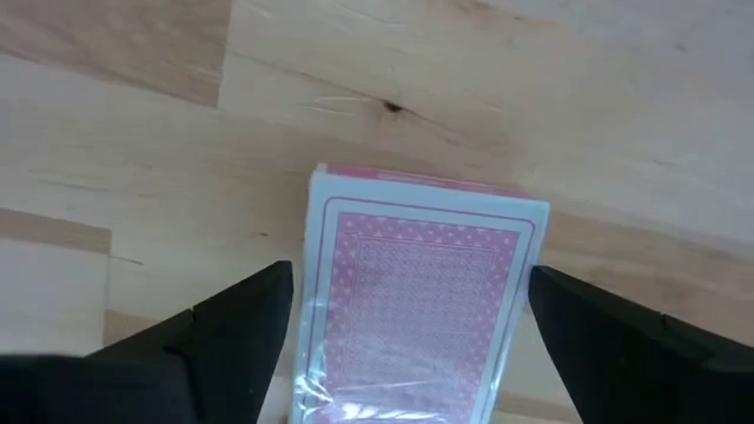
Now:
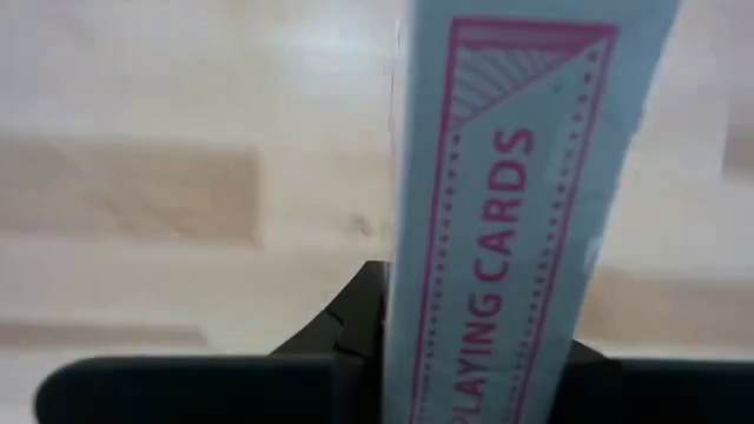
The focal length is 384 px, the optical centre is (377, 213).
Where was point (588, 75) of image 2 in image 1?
moved
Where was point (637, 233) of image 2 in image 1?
out of view
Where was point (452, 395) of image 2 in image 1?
moved
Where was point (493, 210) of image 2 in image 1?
moved
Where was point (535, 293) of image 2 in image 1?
moved
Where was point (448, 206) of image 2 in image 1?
moved
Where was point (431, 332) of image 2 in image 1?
moved
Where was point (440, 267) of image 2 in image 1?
moved
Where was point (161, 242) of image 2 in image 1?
[43, 74]
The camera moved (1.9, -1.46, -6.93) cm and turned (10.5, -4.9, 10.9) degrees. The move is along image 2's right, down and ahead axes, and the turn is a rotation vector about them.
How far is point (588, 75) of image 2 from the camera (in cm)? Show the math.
In image 1: it moved, so can't triangulate
Depth ≈ 4.1 cm
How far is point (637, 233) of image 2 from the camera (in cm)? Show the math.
In image 1: out of view, so can't triangulate
Depth ≈ 18.9 cm
